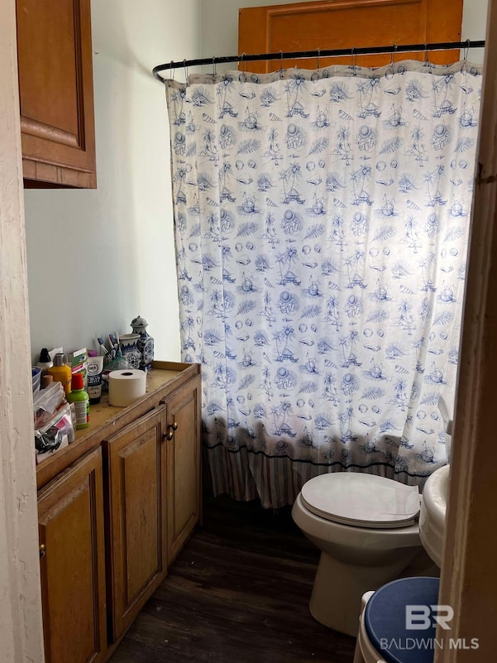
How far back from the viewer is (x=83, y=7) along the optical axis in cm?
127

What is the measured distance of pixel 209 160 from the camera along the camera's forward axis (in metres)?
2.27

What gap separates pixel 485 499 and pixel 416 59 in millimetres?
2434

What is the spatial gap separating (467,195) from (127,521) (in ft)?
5.64

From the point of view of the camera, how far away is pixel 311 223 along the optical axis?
7.28ft

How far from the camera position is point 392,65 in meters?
2.06

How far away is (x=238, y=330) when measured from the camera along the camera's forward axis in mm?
2385

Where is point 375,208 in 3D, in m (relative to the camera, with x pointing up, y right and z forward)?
(0.50, 0.52, 2.16)

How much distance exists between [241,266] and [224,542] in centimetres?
122

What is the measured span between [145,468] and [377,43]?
2.13 metres

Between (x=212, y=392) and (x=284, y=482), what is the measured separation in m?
0.54

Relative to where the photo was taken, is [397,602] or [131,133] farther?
[131,133]

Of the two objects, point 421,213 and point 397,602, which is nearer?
point 397,602

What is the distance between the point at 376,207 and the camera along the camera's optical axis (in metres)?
2.16

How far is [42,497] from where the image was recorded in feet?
4.20

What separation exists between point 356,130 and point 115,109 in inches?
37.7

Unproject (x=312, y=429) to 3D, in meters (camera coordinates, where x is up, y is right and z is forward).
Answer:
(-0.44, 0.29, 2.40)

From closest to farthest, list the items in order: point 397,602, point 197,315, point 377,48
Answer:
point 397,602 < point 377,48 < point 197,315

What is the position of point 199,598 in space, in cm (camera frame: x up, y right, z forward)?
(-100, -18, 201)

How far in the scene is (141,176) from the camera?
7.61ft

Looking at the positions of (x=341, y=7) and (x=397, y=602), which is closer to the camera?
(x=397, y=602)

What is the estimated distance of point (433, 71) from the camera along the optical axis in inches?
80.2

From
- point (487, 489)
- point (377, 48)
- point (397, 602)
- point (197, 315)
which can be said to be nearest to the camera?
point (487, 489)
